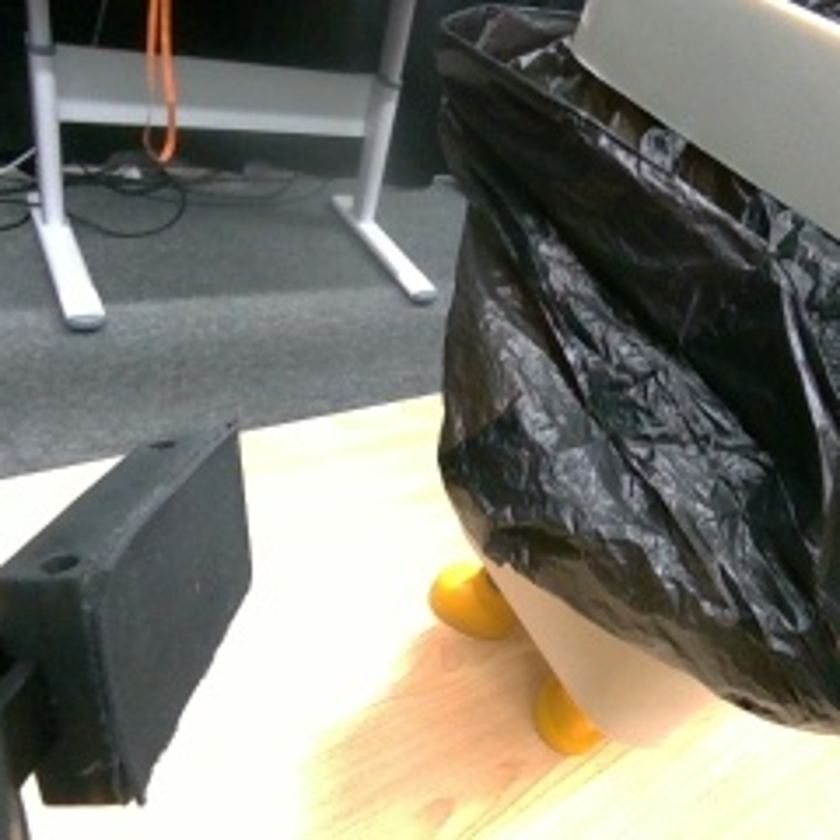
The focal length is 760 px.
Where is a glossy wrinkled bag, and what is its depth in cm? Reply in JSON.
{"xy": [684, 337], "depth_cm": 15.9}
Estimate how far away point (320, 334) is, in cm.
161.0
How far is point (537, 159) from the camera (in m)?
0.182
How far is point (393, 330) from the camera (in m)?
1.698
